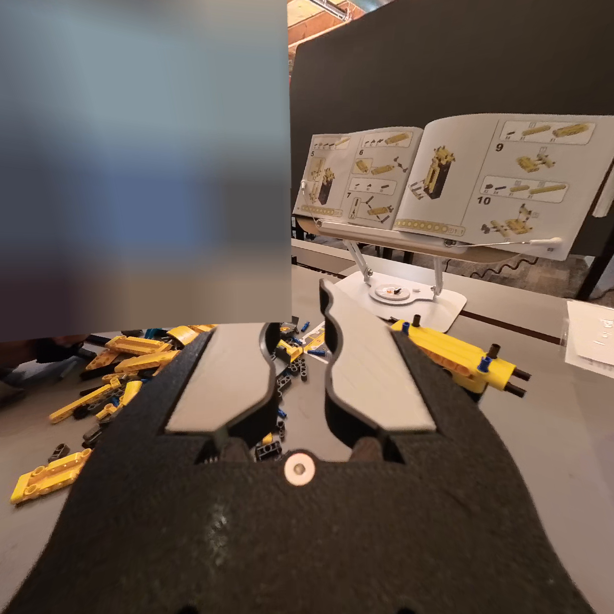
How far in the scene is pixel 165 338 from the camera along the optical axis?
14.97 inches

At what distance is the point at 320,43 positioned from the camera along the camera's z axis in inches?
15.98

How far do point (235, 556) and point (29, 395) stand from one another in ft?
1.324

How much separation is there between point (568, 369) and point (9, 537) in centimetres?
54.6

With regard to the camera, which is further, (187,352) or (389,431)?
(187,352)

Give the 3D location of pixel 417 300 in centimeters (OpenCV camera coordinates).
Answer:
(19.8, -1.2, 46.1)

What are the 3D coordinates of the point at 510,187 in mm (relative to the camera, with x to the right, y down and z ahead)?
(209, -123, 264)

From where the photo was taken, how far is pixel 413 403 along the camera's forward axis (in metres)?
0.070

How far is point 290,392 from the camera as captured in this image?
290 mm

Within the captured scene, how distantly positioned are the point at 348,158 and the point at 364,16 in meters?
0.186

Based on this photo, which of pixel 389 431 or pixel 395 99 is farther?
pixel 395 99

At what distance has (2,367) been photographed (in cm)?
30.3

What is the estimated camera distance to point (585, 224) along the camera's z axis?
0.799 feet

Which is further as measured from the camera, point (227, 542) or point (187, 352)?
point (187, 352)

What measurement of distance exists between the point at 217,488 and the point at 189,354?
0.046 meters

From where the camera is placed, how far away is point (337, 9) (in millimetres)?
4001

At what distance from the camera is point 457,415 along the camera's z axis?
0.219 ft
